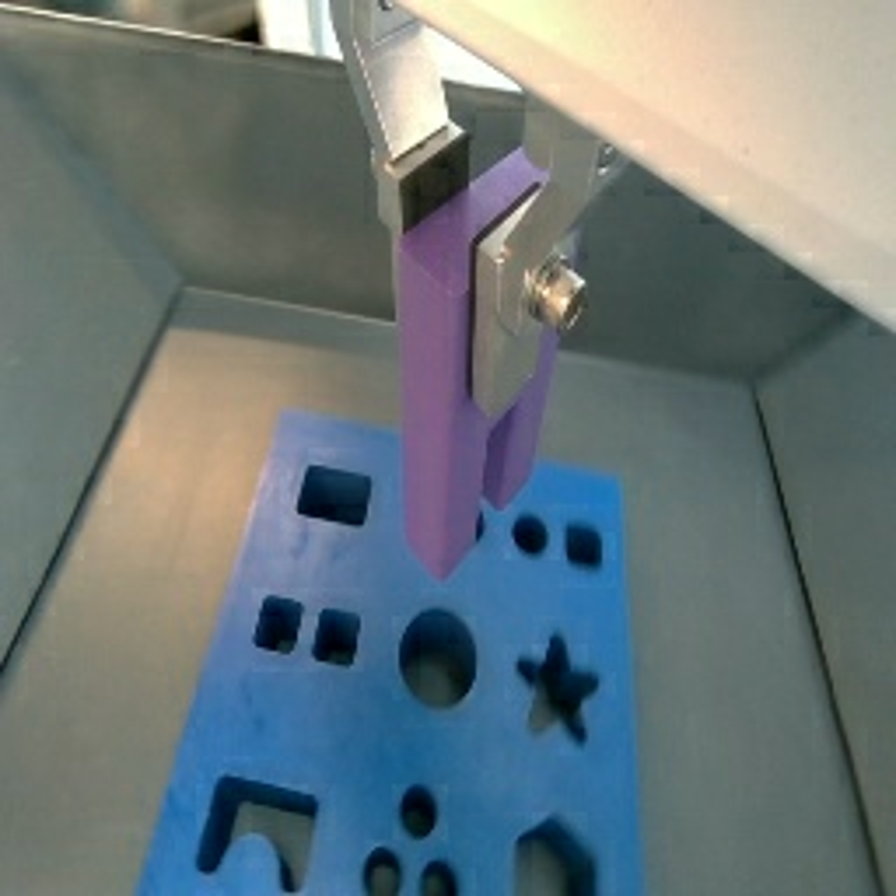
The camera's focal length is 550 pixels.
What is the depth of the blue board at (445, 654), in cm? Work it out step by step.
Actual span ≈ 22.7 cm
Endpoints: (211, 654), (628, 654)
Span in the image = 628 - 211 = 417 px
Distance = focal length × actual span / span in the image = 550 × 22.7 / 417 = 29.9 cm
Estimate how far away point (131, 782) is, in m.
0.301
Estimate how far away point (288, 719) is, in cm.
27.6
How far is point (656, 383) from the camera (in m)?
0.469
